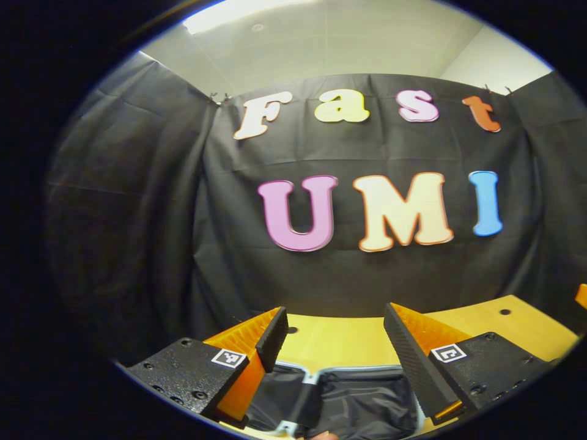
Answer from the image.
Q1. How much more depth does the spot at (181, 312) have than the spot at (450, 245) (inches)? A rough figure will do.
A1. 8

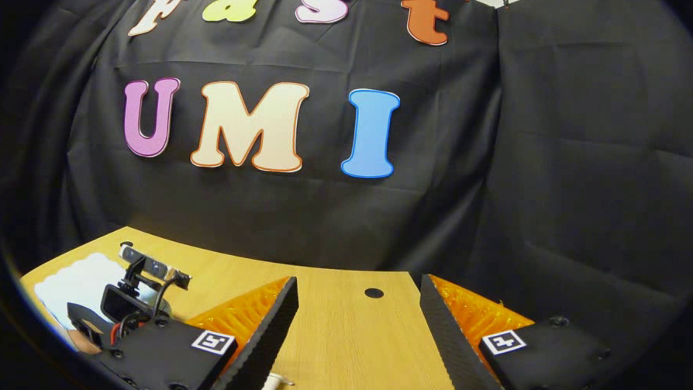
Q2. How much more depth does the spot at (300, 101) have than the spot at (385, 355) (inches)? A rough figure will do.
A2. 12

